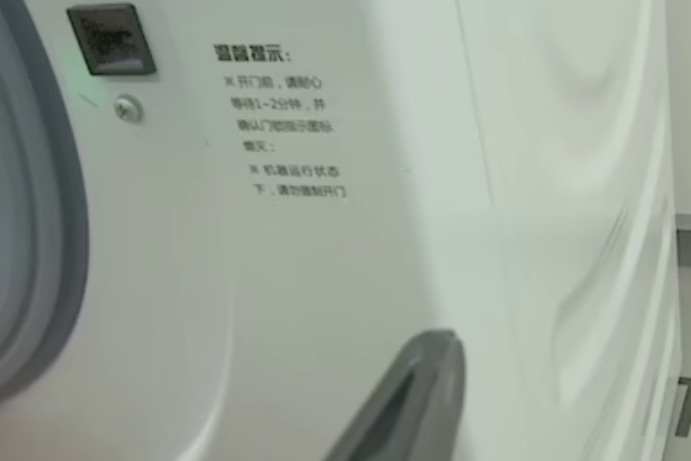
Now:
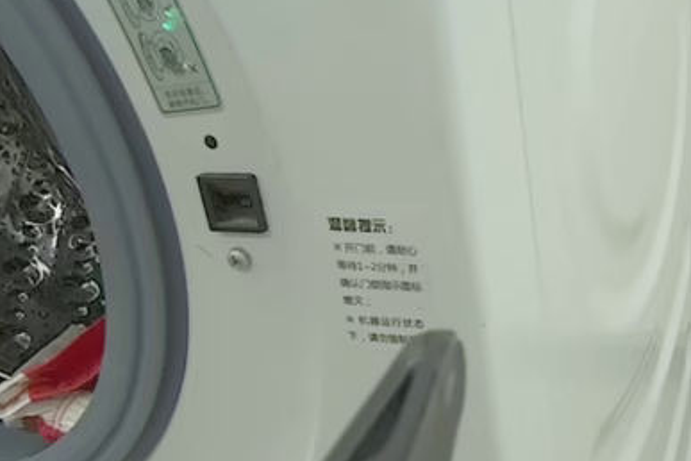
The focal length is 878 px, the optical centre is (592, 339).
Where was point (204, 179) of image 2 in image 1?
[76, 13]
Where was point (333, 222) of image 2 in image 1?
[221, 51]
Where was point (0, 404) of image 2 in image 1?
out of view
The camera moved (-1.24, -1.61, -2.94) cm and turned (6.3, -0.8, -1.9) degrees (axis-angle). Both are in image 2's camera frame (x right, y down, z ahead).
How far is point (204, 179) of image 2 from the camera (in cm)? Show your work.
Same point in image 1: (76, 13)
Lens distortion: small
With the camera's turn undone = (76, 13) rotated by (-6.3, 0.8, 1.9) degrees = (119, 105)
Shift in x = 119 - 204 = -85 px
Pixels from centre = 119 - 592 = -473 px
Depth = (focal length × move right - pixels from centre × move ahead) / shift = (878 × (-1.24) - (-473) × (-2.94)) / (-85) = (-1088.72 - 1390.62) / (-85) = -2479.34 / (-85) = 29.2 cm
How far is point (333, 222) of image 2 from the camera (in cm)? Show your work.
Same point in image 1: (221, 51)
Lens distortion: small
With the camera's turn undone = (221, 51) rotated by (-6.3, 0.8, 1.9) degrees = (254, 145)
Shift in x = 254 - 333 = -79 px
Pixels from centre = 254 - 592 = -338 px
Depth = (focal length × move right - pixels from centre × move ahead) / shift = (878 × (-1.24) - (-338) × (-2.94)) / (-79) = (-1088.72 - 993.72) / (-79) = -2082.44 / (-79) = 26.4 cm
